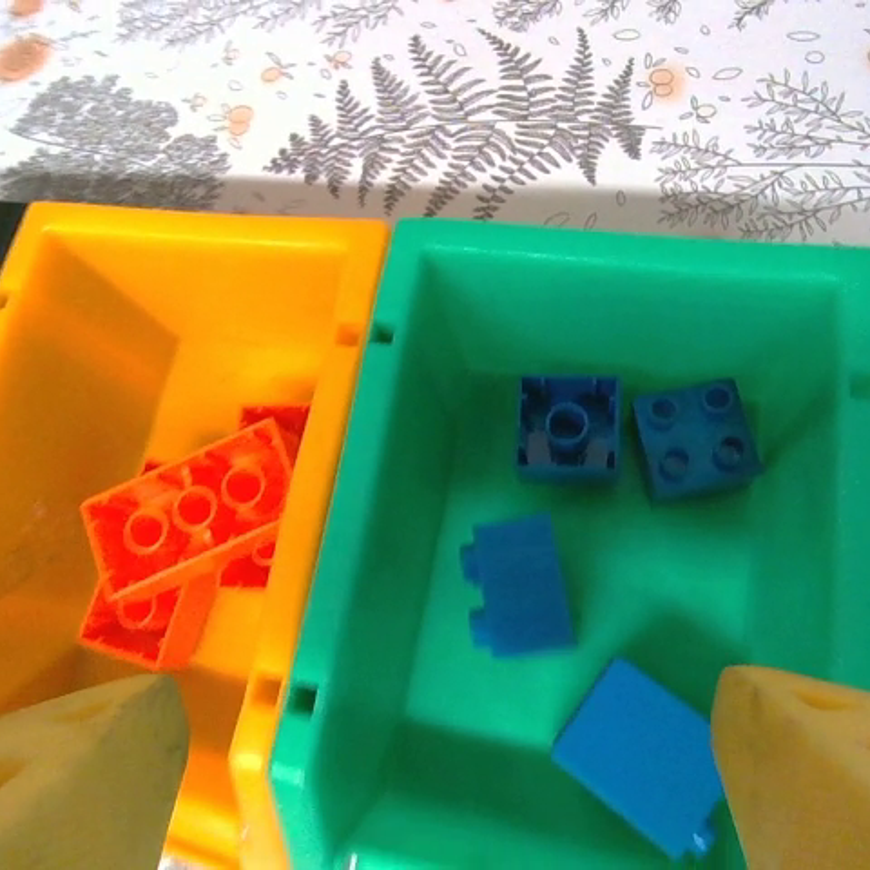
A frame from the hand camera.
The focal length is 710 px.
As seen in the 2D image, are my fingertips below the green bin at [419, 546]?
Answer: Yes
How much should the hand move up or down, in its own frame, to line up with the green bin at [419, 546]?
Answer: Down by 1.9 in
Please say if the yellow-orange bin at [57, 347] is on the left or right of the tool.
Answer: Left
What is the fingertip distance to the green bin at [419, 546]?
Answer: 4.7 in
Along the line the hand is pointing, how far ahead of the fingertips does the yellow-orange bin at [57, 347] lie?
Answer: 5.8 in
